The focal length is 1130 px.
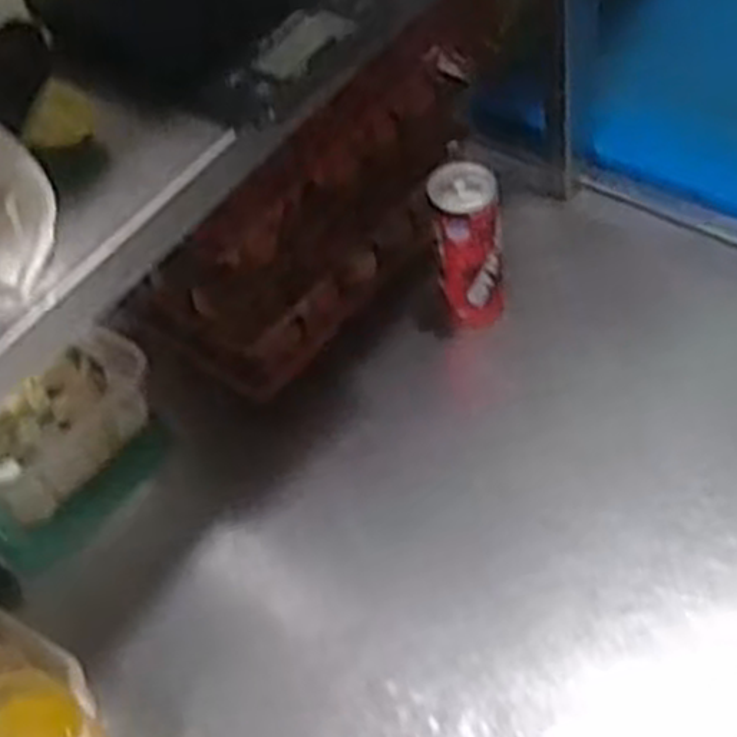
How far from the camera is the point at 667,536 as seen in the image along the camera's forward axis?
2.715ft

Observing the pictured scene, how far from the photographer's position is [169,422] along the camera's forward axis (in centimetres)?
100.8

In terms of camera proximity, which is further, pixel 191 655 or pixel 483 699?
pixel 191 655

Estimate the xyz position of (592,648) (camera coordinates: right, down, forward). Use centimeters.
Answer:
(15.9, 19.9, 78.5)

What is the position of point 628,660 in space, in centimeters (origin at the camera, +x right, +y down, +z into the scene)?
(18.3, 20.5, 77.5)

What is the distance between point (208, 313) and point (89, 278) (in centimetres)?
29.9

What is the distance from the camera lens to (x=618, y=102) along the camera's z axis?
1.382m

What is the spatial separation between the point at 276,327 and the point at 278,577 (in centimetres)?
19.6

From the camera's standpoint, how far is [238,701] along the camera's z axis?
2.679ft

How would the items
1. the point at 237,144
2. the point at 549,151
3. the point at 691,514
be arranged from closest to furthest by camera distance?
the point at 237,144, the point at 691,514, the point at 549,151

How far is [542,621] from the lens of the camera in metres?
0.801

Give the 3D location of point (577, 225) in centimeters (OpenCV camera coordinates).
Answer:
(19.2, -13.1, 103.1)

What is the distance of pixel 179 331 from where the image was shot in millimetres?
954

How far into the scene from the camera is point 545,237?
103.7cm

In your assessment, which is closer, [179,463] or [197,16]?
[197,16]

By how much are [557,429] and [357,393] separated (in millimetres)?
188

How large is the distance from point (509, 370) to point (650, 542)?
20.1 centimetres

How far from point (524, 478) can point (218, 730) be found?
0.295m

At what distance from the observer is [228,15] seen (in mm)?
887

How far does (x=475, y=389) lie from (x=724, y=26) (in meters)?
0.644

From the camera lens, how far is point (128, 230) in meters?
0.608

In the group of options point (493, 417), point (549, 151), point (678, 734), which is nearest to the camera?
point (678, 734)

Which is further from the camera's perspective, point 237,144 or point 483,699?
point 483,699
